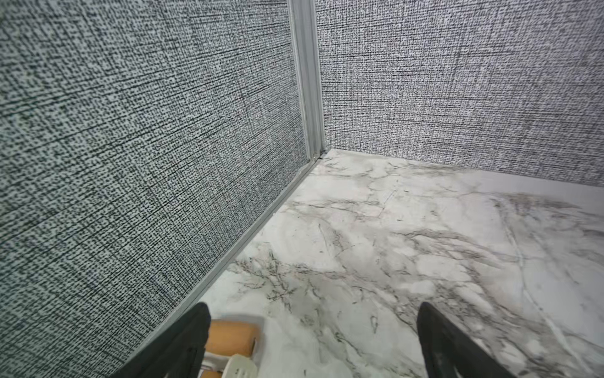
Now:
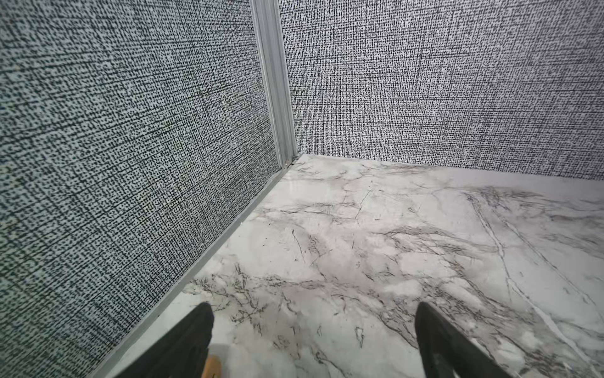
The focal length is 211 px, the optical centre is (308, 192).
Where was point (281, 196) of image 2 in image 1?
[309, 191]
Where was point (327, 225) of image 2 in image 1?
[351, 222]
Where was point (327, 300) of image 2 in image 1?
[348, 290]
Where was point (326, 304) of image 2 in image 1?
[346, 293]
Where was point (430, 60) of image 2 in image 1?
[469, 58]
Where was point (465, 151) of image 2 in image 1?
[500, 154]
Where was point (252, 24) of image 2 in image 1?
[288, 24]
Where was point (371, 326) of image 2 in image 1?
[385, 317]
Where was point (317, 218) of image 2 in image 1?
[342, 215]
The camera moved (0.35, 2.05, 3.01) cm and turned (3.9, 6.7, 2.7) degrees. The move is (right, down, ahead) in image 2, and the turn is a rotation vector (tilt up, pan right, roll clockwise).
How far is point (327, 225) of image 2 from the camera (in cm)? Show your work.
In image 1: (351, 222)
Lens distortion: small
Corrected for the turn = (351, 222) rotated by (-3.9, -6.7, -2.7) degrees = (328, 235)
Parallax in y = 235 − 225 = 10 px
Pixels from centre = 235 − 192 = 43 px
Depth = (focal length × move down − pixels from centre × move ahead) / parallax = (211 × 2.05 − 43 × 3.01) / 10 = (432.55 − 129.43) / 10 = 303.12 / 10 = 30.3 cm
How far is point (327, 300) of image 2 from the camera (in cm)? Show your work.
In image 1: (348, 290)
Lens distortion: small, but non-square pixels can throw off triangulation
Depth ≈ 22.0 cm
